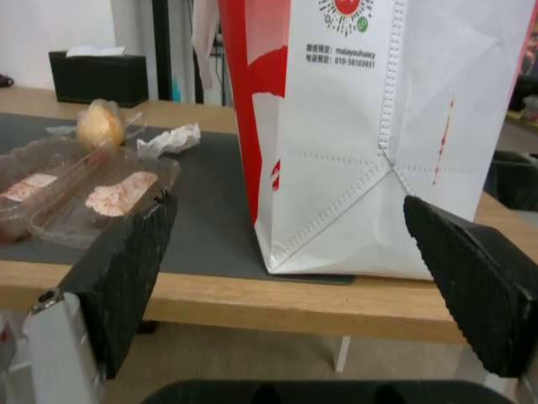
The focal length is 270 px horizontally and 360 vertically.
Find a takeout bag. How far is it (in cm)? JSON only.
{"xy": [380, 139], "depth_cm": 23.9}
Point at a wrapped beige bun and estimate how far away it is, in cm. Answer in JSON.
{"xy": [100, 126], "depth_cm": 47.8}
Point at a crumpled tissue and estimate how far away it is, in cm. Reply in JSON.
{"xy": [168, 139], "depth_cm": 49.3}
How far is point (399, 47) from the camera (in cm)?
22.2
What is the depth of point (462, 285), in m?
0.086
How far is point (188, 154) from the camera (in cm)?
51.3
